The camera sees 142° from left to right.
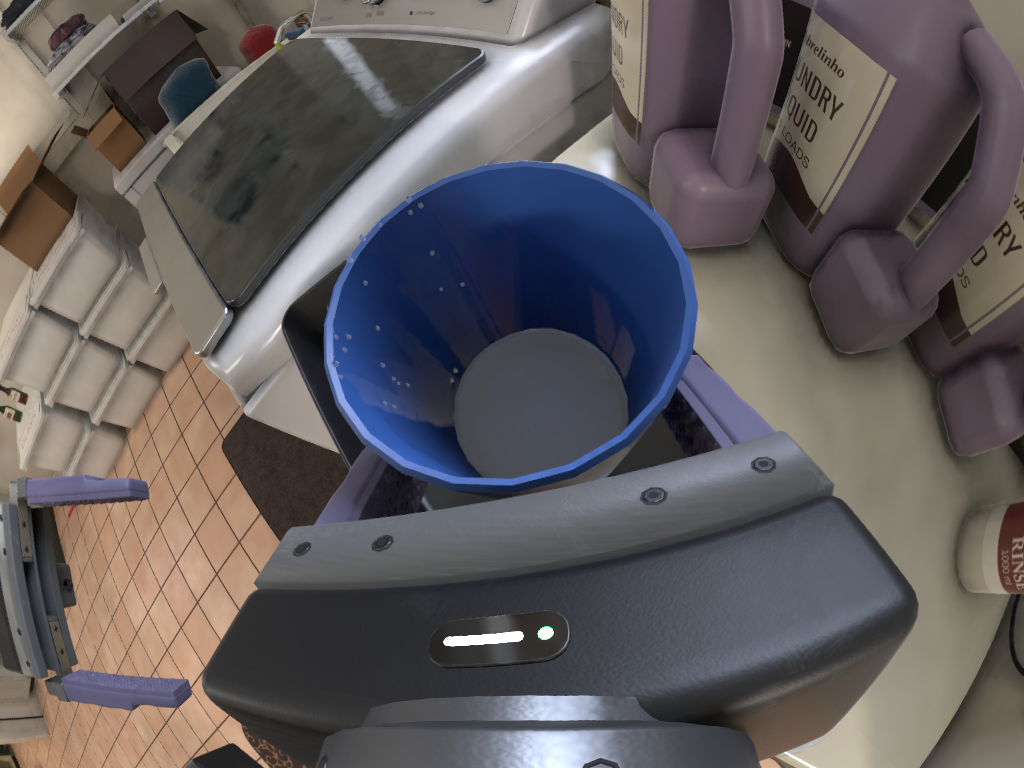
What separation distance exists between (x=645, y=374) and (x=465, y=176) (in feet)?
0.305

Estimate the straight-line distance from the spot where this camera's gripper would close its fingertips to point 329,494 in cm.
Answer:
131.1

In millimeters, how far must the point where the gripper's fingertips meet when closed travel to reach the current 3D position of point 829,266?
277

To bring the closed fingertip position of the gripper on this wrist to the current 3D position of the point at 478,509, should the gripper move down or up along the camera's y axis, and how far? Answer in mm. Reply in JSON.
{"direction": "down", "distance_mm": 23}

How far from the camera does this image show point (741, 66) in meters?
0.174

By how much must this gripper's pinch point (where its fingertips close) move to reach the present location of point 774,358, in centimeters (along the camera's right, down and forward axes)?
(20.8, -2.2, 11.4)

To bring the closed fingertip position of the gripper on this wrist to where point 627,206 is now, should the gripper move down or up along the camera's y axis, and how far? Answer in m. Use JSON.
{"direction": "up", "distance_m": 0.051}

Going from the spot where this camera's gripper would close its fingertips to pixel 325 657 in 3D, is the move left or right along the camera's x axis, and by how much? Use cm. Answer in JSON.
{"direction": "left", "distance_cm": 3.9}

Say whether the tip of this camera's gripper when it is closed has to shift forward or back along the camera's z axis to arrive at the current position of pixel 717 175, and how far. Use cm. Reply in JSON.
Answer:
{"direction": "forward", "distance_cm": 7.5}

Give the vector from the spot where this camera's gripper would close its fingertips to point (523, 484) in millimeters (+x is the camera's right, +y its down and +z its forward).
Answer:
(-9, 20, -102)

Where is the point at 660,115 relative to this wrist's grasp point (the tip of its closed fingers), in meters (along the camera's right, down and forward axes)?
(0.114, -0.227, 0.097)

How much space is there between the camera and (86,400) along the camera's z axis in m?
1.232

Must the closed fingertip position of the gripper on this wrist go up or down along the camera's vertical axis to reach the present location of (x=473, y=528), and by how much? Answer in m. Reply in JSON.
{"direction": "down", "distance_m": 0.026}

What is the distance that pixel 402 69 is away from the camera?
39.2 centimetres

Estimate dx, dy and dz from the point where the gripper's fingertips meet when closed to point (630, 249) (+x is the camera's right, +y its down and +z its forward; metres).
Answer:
(0.026, -0.043, -0.063)

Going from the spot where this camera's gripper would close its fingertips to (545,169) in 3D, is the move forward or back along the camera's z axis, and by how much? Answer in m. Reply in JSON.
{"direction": "back", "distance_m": 0.070}

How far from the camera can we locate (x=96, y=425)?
1.353m

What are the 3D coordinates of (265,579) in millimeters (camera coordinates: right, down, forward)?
(-50, 40, 68)

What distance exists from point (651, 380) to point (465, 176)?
90 millimetres

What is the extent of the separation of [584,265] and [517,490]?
0.099 m
